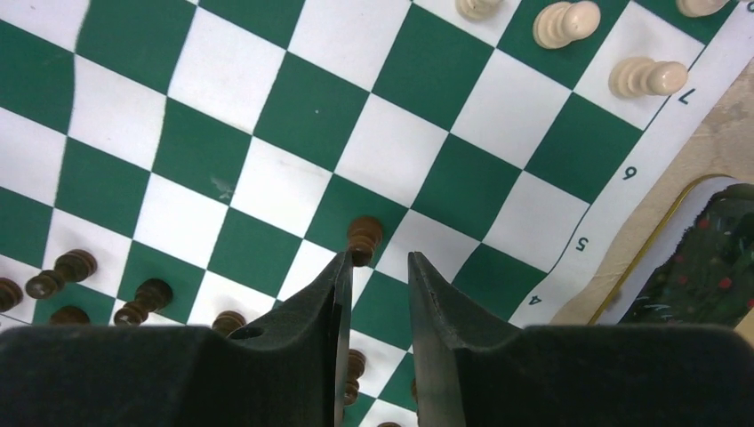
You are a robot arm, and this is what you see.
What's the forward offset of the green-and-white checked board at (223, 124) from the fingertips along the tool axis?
approx. 52 millimeters
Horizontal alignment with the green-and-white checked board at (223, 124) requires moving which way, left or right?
left
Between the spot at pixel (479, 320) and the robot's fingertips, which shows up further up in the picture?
the robot's fingertips
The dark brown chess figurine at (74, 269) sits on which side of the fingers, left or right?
left
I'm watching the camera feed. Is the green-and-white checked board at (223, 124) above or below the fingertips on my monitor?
above
